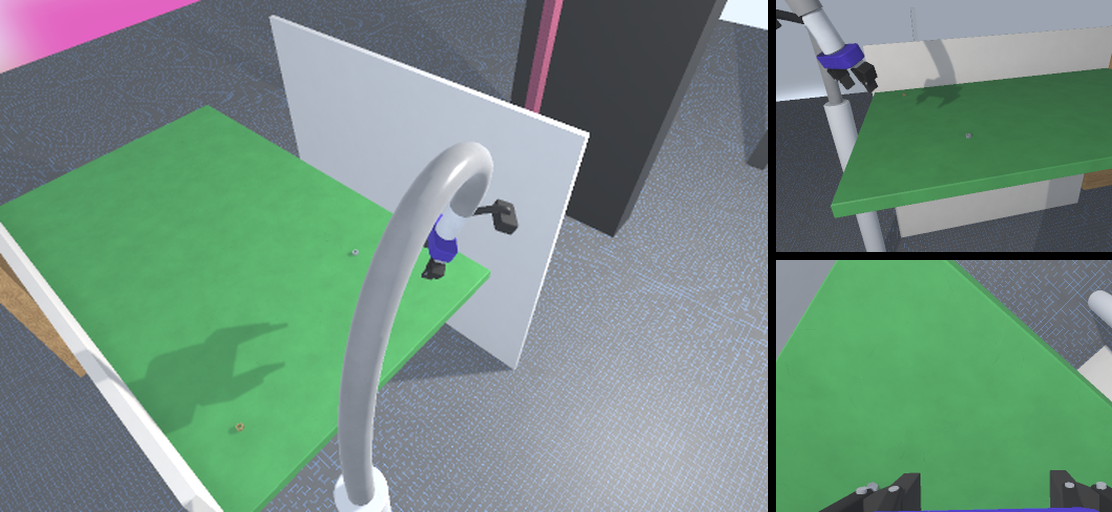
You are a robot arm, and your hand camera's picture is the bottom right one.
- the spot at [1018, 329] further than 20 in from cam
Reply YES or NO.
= NO
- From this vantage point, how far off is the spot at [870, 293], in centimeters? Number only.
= 27.3
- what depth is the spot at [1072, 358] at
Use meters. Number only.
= 1.186
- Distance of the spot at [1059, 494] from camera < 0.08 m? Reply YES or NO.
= NO
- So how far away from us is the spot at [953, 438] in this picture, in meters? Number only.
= 0.338
